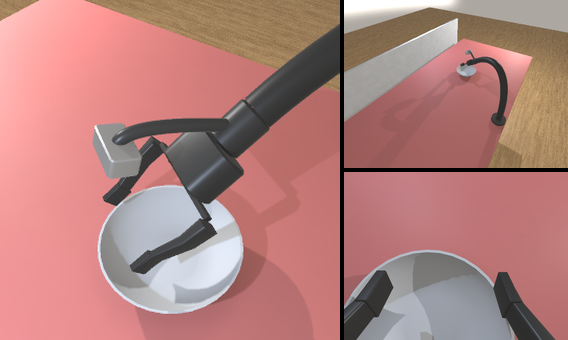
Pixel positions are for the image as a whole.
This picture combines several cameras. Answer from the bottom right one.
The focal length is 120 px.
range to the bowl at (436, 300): 6.3 in
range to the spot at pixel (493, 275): 6.7 in
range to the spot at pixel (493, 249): 7.1 in
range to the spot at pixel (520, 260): 6.9 in
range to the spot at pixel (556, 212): 7.6 in
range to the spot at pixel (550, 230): 7.3 in
